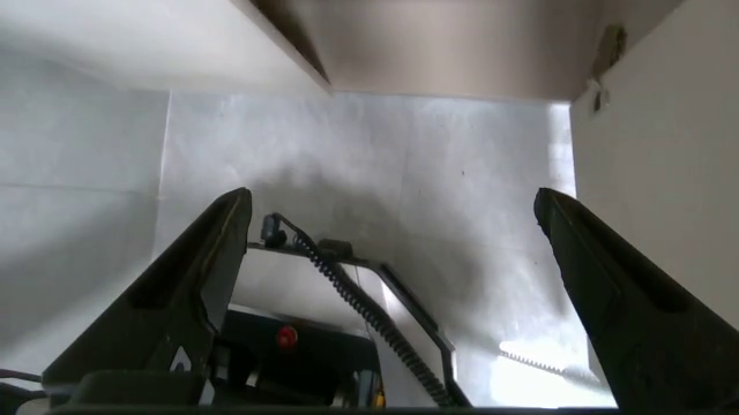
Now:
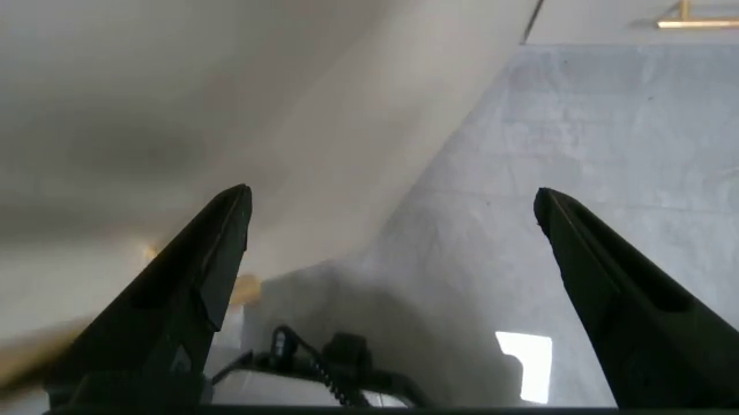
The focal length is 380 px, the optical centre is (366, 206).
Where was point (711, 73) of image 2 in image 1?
out of view
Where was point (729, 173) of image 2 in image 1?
out of view
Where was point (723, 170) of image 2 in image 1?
out of view
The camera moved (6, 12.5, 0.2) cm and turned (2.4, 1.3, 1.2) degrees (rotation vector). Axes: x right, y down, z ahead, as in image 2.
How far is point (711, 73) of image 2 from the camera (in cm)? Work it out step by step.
In image 1: out of view, so can't triangulate
Depth by eye ~ 62.7 cm
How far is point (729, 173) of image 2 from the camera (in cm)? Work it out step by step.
In image 1: out of view, so can't triangulate
Depth by eye ~ 61.6 cm
